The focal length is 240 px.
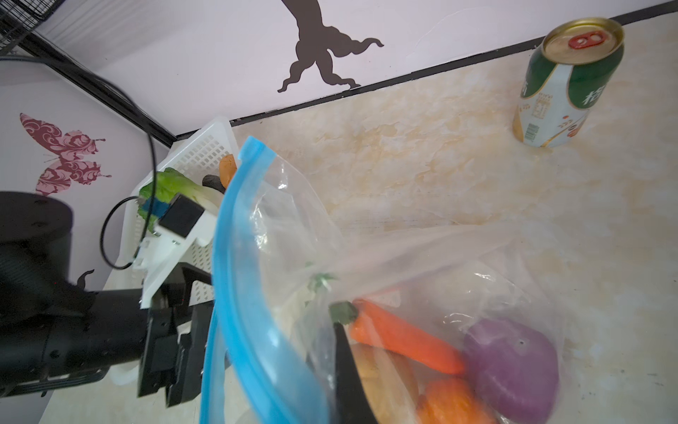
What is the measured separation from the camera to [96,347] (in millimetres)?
184

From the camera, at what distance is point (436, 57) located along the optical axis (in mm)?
442

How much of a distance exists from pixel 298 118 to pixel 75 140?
574 mm

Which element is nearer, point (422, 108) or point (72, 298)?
point (72, 298)

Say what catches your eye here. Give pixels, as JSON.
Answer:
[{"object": "clear zip-top bag", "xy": [422, 264]}]

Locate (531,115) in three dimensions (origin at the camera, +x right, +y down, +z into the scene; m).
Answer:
(0.228, -0.090, 0.266)

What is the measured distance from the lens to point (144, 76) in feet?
1.951

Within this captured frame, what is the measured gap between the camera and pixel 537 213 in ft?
0.892

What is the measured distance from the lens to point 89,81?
0.605 metres

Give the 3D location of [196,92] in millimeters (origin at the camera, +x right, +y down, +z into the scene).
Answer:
(-343, -262, 617)

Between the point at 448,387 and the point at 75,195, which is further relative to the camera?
the point at 75,195

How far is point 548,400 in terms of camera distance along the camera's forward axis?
187mm

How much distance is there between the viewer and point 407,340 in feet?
0.750

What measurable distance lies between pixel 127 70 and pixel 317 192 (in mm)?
582

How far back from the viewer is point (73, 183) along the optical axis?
0.591 m

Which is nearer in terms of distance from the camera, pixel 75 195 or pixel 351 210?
pixel 351 210

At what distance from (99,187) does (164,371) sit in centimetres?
67.3

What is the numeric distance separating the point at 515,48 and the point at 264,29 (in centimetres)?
44.4
